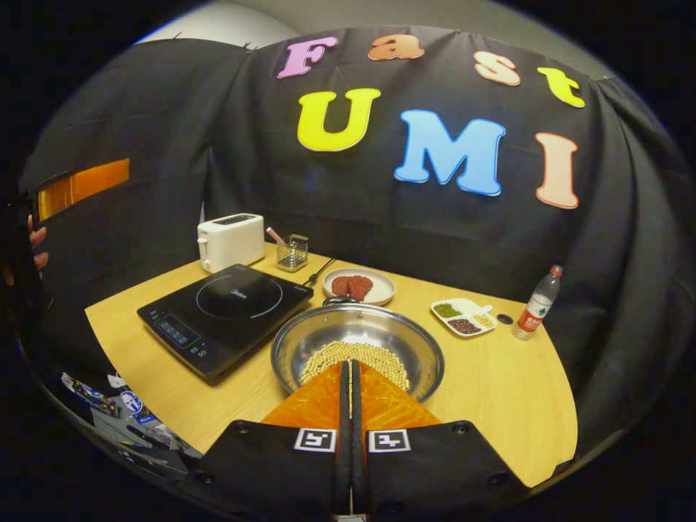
Farther one, the spot at (212, 201) or the spot at (414, 240)?
A. the spot at (212, 201) B. the spot at (414, 240)
A
Depth to the spot at (169, 162), please.
A. 169.5 cm B. 85.6 cm
B
What depth would a depth sensor at the camera report for the spot at (250, 334)?
A. 170.2 cm B. 35.1 cm C. 59.5 cm D. 100.6 cm
B
Can you tell how far the spot at (320, 245) is from the camera?
A. 174.5 cm B. 92.3 cm
B
Camera-to-spot at (375, 226) range?
A. 21.7 cm B. 42.1 cm C. 158.5 cm D. 81.7 cm
D
How far away does the spot at (249, 112) sit from the point where this was shot?
A. 83.2 cm B. 56.1 cm C. 123.5 cm D. 183.2 cm
A
